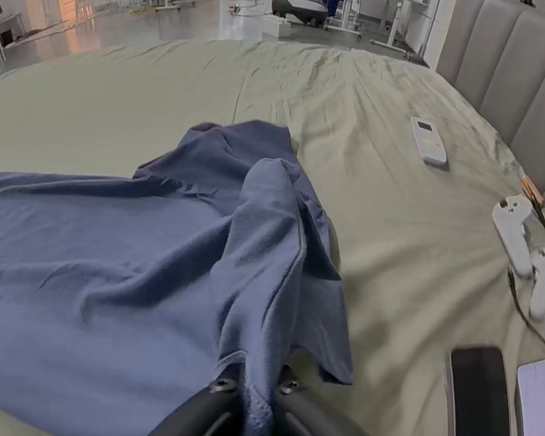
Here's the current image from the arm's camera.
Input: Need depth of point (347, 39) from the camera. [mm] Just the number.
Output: 2945
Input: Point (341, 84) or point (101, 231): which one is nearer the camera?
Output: point (101, 231)
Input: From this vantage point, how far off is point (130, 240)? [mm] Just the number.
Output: 261
